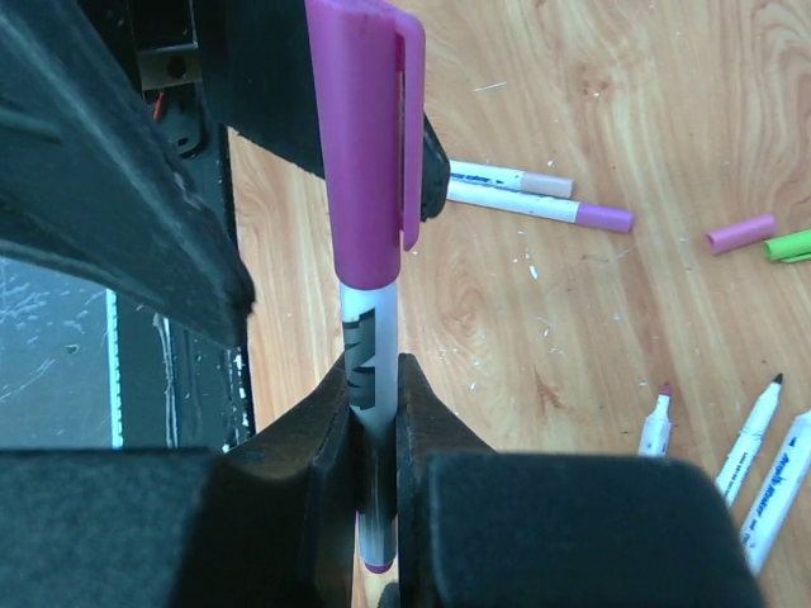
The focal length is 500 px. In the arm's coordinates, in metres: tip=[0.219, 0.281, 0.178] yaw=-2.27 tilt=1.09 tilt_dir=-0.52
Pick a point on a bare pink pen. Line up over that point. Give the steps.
Bare pink pen: pixel (368, 44)
Going straight down, the gripper lands at: (380, 365)
Error right in the image ~ 0.034 m, ignoring height (the point only appears left of the landing spot because of the viewpoint)
Error up in the image ~ 0.031 m
Image right, in the arm's axes = (cos(yaw), sin(yaw)) = (cos(-2.27), sin(-2.27)) = (-0.644, -0.765)
Image up, in the arm's axes = (-sin(yaw), cos(yaw)) = (0.765, -0.644)
Move = error right * image right + error up * image up = 0.034 * (-0.644, -0.765) + 0.031 * (0.765, -0.644) = (0.002, -0.046) m
Goal = tip + move = (0.219, 0.281) + (0.002, -0.046) = (0.221, 0.235) m
Distance to move = sqrt(0.002**2 + (-0.046)**2) = 0.046 m
Lined up before the move (within 0.02 m)? 0.046 >= 0.02, so no
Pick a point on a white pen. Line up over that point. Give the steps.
White pen: pixel (739, 461)
Going straight down, the gripper lands at: (380, 365)
Error right in the image ~ 0.133 m
Error up in the image ~ -0.042 m
Image right, in the arm's axes = (cos(yaw), sin(yaw)) = (cos(-2.27), sin(-2.27)) = (-0.644, -0.765)
Image up, in the arm's axes = (-sin(yaw), cos(yaw)) = (0.765, -0.644)
Move = error right * image right + error up * image up = 0.133 * (-0.644, -0.765) + (-0.042) * (0.765, -0.644) = (-0.118, -0.075) m
Goal = tip + move = (0.219, 0.281) + (-0.118, -0.075) = (0.101, 0.206) m
Distance to move = sqrt((-0.118)**2 + (-0.075)**2) = 0.140 m
Lined up before the move (within 0.02 m)? 0.140 >= 0.02, so no
